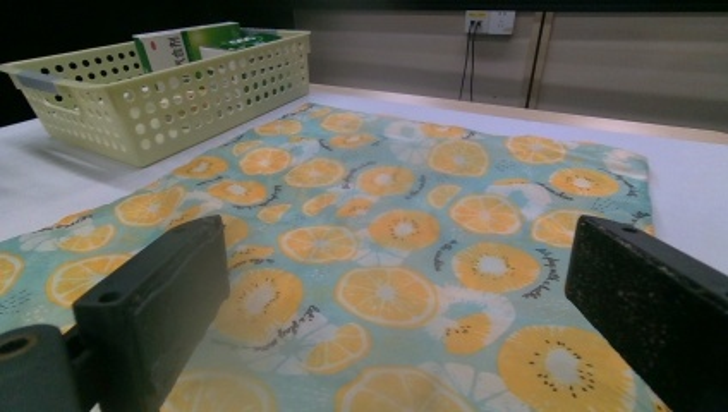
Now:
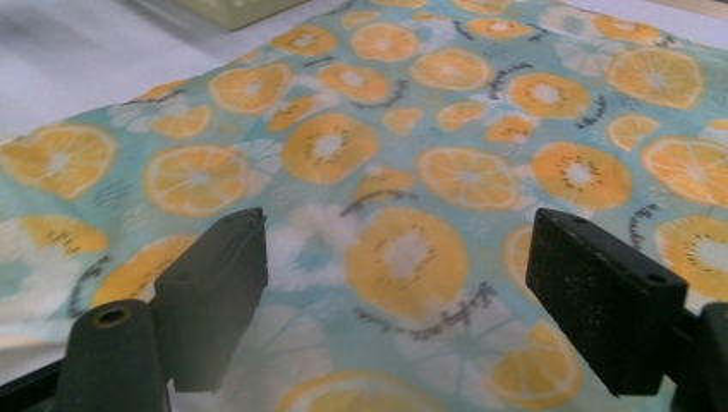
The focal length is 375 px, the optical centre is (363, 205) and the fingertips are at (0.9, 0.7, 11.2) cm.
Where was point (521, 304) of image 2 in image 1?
[338, 315]
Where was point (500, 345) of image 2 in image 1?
[315, 340]
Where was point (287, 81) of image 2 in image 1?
[181, 197]
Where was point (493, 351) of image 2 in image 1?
[309, 345]
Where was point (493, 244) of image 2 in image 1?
[328, 282]
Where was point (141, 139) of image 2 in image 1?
[47, 256]
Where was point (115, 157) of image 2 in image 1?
[21, 272]
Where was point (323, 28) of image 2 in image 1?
[217, 157]
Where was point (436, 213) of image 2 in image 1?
[287, 269]
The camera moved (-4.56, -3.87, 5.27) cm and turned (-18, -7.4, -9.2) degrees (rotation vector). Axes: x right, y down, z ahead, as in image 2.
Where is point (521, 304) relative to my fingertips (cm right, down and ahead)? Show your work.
Same point in image 1: (338, 315)
Lens distortion: small
Without the rotation = (338, 315) rotated by (18, 7.4, 9.2) degrees = (379, 193)
Shift in x = 379 − 521 = -142 px
Pixels from centre = 379 − 363 = 16 px
Depth = (focal length × move right − pixels from centre × move ahead) / shift = (375 × (-4.56) − 16 × 5.27) / (-142) = (-1710 − 84.32) / (-142) = -1794.32 / (-142) = 12.6 cm
Right of the camera = (x − centre x) × depth / focal length = (521 − 363) × 12.6 / 375 = 5.3 cm
Down from the camera = (y − centre y) × depth / focal length = (304 − 205) × 12.6 / 375 = 3.3 cm
Offset = (right, down, depth) − fingertips = (5.3, 3.3, 12.6) − (0.9, 0.7, 11.2) = (4.4, 2.6, 1.4) cm
Between the fingers? no
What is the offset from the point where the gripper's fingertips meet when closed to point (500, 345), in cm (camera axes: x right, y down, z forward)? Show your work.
Same point in image 1: (315, 340)
Lens distortion: small
Without the rotation = (315, 340) rotated by (18, 7.4, 9.2) degrees = (355, 212)
Shift in x = 355 − 500 = -145 px
Pixels from centre = 355 − 363 = -8 px
Depth = (focal length × move right − pixels from centre × move ahead) / shift = (375 × (-4.56) − (-8) × 5.27) / (-145) = (-1710 − (-42.16)) / (-145) = -1667.84 / (-145) = 11.5 cm
Right of the camera = (x − centre x) × depth / focal length = (500 − 363) × 11.5 / 375 = 4.2 cm
Down from the camera = (y − centre y) × depth / focal length = (345 − 205) × 11.5 / 375 = 4.3 cm
Offset = (right, down, depth) − fingertips = (4.2, 4.3, 11.5) − (0.9, 0.7, 11.2) = (3.3, 3.6, 0.3) cm
Between the fingers? no
